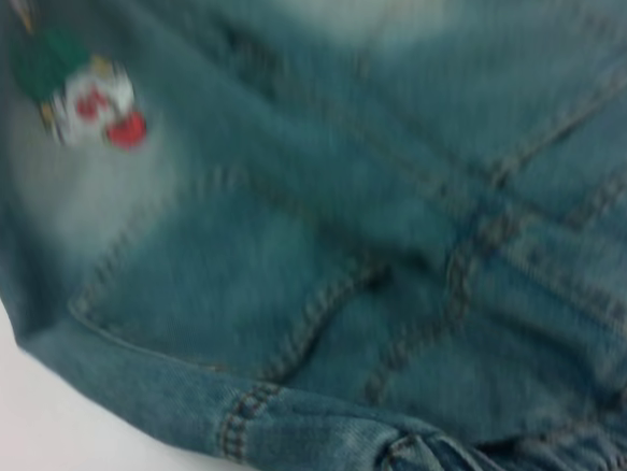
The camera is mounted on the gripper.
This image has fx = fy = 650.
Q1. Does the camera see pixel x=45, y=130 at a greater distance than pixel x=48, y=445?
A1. Yes.

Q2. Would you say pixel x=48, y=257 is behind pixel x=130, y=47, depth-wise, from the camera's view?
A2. No.

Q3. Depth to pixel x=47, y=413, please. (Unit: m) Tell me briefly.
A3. The range from the camera to pixel x=47, y=413 is 0.310 meters.

